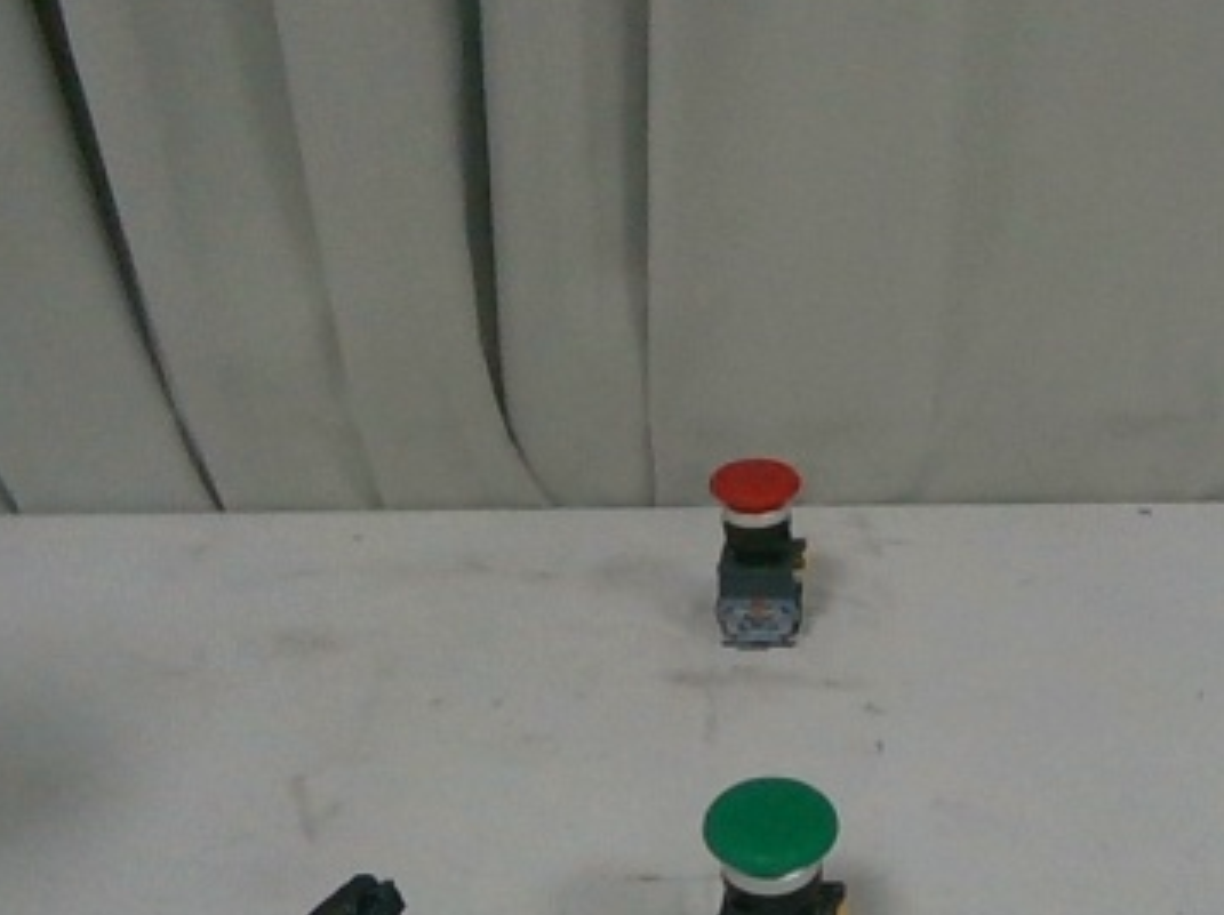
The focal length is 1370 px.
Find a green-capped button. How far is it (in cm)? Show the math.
Pixel: (773, 824)
Endpoints: (704, 829), (834, 829)
Apparent span = 834 - 704 = 130 px
Actual span ≈ 3.7 cm
Distance = focal length · actual span / apparent span = 1370 · 3.7 / 130 = 39.0 cm
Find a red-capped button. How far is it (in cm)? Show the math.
Pixel: (749, 488)
Endpoints: (711, 488), (800, 488)
Apparent span = 800 - 711 = 89 px
Actual span ≈ 3.7 cm
Distance = focal length · actual span / apparent span = 1370 · 3.7 / 89 = 57.0 cm
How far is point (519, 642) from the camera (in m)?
0.612
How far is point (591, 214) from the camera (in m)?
0.609
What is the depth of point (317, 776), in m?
0.534
